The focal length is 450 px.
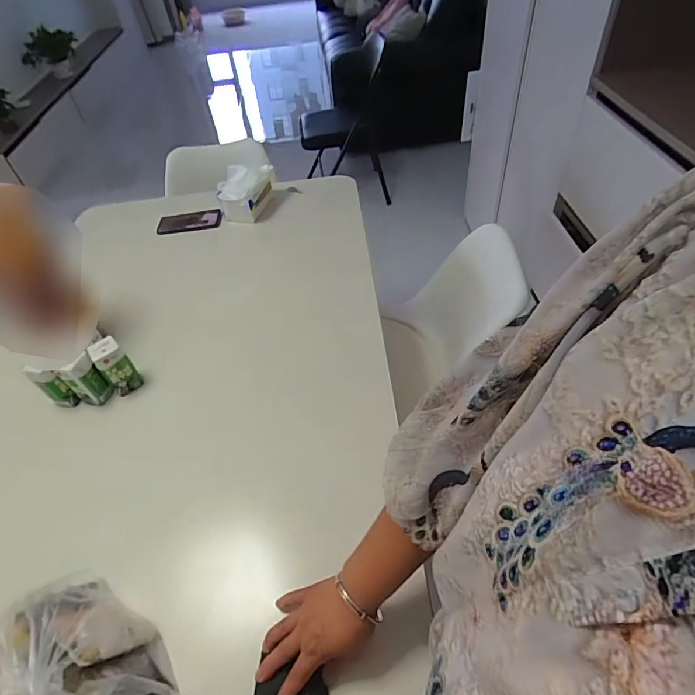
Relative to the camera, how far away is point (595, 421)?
23.7 centimetres

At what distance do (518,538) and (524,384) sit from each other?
107 mm

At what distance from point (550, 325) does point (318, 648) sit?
417 mm

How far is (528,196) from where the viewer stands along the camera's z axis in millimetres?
1492

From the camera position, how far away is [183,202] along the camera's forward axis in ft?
4.23

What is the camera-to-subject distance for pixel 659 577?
0.19 m

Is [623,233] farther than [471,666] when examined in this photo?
No

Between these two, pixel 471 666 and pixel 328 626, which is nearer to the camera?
pixel 471 666

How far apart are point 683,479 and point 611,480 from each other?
0.099ft

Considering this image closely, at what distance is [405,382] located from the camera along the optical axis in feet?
4.17

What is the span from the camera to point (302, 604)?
52.9cm

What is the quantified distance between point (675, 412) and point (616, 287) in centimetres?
7.5

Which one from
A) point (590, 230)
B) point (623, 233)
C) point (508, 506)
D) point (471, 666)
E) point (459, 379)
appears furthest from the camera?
point (590, 230)

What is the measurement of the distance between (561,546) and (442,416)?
23.4 cm

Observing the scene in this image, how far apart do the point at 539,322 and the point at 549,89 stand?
1278 mm

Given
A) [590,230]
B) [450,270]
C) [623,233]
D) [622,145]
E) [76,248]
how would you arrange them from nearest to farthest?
[623,233], [76,248], [450,270], [622,145], [590,230]

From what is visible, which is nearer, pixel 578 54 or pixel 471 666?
pixel 471 666

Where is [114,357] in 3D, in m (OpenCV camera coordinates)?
(-0.393, 0.017, 0.761)

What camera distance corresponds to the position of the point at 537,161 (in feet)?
4.68

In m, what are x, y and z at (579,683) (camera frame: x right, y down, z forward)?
(0.110, 0.159, 0.214)

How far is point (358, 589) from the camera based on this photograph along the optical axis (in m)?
0.46

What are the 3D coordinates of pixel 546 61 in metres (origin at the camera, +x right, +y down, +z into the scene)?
(0.521, -0.751, 1.185)

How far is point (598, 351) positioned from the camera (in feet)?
0.79
